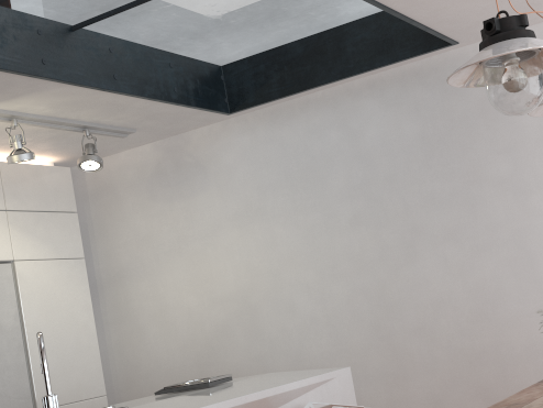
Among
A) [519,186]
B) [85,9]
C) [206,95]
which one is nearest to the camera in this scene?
[85,9]

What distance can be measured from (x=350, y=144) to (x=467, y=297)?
115 cm

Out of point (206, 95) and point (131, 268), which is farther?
point (131, 268)

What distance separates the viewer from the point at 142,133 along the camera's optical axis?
6.24m

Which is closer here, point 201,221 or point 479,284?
point 479,284

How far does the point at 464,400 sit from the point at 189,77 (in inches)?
96.3

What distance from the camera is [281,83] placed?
5.89 metres

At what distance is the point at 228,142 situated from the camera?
624 centimetres

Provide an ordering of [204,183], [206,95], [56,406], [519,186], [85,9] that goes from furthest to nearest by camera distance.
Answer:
[204,183], [206,95], [519,186], [85,9], [56,406]

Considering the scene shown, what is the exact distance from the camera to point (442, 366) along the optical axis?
17.9 feet

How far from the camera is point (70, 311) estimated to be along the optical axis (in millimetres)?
6262

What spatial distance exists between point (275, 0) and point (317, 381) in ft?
6.45

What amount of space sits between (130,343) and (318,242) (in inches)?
63.0

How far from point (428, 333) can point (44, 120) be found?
8.05 feet

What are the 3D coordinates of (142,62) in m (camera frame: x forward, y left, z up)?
(5.40, 0.71, 0.77)

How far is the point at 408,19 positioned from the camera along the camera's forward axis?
4.75m

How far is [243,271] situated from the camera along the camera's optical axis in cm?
616

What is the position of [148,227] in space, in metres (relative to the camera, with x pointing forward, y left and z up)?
(6.55, 0.82, -0.16)

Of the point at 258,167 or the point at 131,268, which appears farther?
the point at 131,268

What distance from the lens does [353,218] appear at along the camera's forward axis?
227 inches

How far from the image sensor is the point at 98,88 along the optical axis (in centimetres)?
503

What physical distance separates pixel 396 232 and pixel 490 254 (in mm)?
578

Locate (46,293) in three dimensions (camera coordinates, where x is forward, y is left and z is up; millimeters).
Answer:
(6113, 1404, -558)
